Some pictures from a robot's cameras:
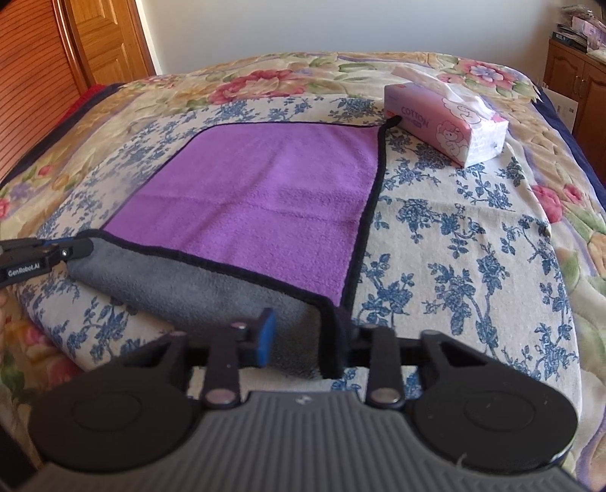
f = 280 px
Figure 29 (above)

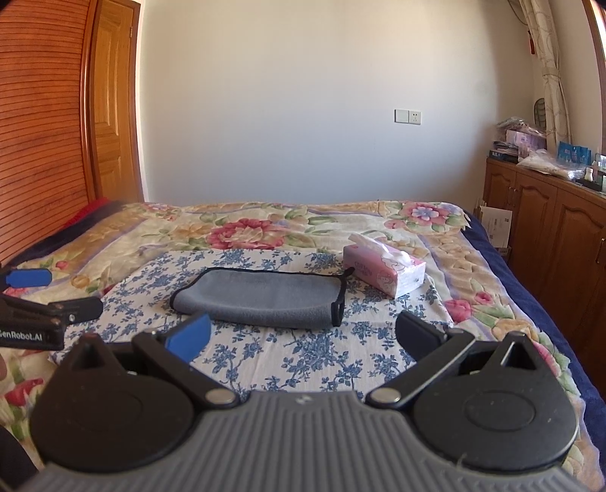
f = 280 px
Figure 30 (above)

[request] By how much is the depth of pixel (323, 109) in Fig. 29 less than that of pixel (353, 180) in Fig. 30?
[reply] 1.355 m.
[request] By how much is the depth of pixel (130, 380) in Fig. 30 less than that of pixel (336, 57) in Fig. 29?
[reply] 0.625 m.
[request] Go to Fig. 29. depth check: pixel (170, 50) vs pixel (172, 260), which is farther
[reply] Pixel (170, 50).
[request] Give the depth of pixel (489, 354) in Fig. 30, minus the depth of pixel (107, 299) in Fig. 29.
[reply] -0.135 m.
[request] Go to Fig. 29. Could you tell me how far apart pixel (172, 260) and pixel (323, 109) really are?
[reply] 0.339 m.
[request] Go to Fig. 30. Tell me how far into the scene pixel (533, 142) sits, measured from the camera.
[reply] 1.150 m.
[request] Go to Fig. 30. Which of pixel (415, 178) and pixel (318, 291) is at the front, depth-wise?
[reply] Pixel (318, 291).
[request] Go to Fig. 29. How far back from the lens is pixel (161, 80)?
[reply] 0.801 m.
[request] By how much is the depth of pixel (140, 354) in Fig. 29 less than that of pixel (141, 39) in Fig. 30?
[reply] 1.392 m.
